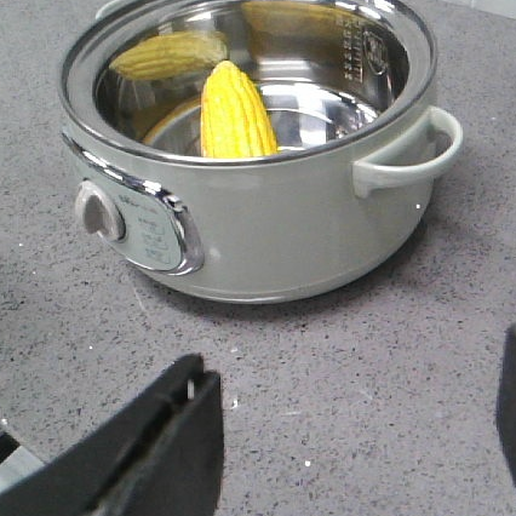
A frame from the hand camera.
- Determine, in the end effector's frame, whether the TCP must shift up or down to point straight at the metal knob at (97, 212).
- Down
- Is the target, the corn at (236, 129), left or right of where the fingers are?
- Left
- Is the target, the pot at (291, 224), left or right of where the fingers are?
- Left
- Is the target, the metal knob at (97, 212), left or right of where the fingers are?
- Left
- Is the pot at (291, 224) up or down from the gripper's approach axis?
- Down
